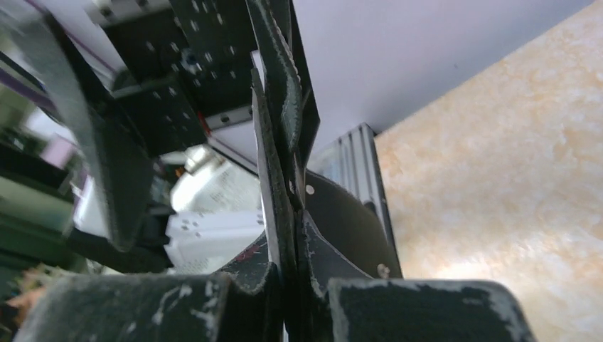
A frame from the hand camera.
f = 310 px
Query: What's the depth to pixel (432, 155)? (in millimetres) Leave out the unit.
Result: 529
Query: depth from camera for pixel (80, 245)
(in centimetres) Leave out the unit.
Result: 36.1
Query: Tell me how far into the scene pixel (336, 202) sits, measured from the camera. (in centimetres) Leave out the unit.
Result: 16.3
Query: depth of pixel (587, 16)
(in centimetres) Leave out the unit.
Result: 44.9
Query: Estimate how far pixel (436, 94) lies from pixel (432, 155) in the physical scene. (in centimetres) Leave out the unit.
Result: 18.3
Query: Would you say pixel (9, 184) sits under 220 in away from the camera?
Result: Yes.
